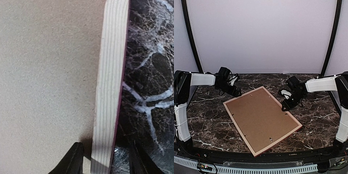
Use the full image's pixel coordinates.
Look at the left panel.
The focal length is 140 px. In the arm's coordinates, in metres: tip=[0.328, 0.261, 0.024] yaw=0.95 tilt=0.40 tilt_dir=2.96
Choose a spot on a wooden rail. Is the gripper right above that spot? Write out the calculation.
Wooden rail: at (111, 64)
Where the gripper would land: (106, 147)
Gap right in the image ≈ 0.003 m
Gap up in the image ≈ 0.063 m
Image right, in the arm's axes = (cos(yaw), sin(yaw)) = (cos(0.95), sin(0.95)) = (0.582, 0.813)
Image up, in the arm's axes = (-sin(yaw), cos(yaw)) = (-0.813, 0.582)
Move = gap right × image right + gap up × image up = 0.003 × (0.582, 0.813) + 0.063 × (-0.813, 0.582) = (-0.049, 0.039) m
New position = tip + move = (0.328, 0.261) + (-0.049, 0.039) = (0.279, 0.300) m
Length of the move = √((-0.049)² + 0.039²) = 0.063 m
Lined up (within 0.02 m)? 0.063 ≥ 0.02, so no
